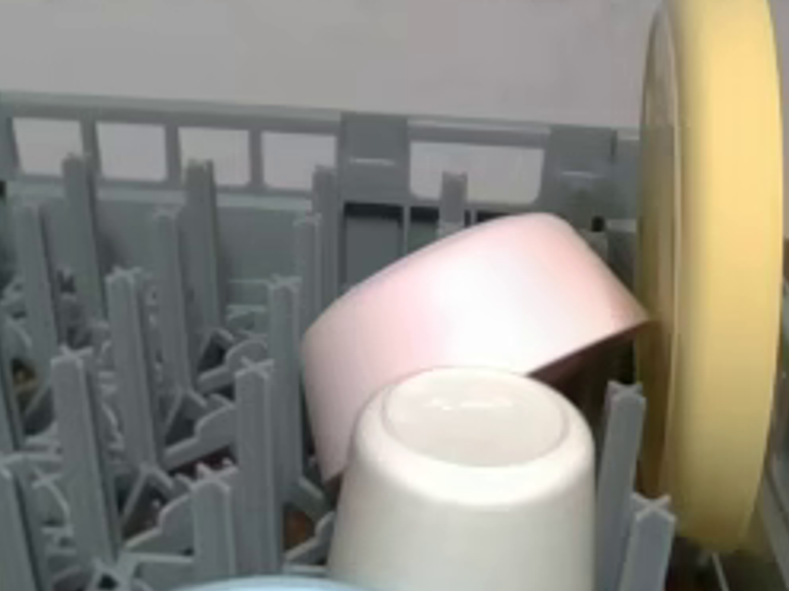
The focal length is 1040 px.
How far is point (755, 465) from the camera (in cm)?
26.2
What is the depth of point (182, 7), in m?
0.561
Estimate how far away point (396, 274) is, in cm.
30.0
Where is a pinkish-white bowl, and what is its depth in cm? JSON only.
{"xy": [504, 297], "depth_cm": 29.8}
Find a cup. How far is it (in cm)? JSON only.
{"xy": [466, 497], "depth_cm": 22.9}
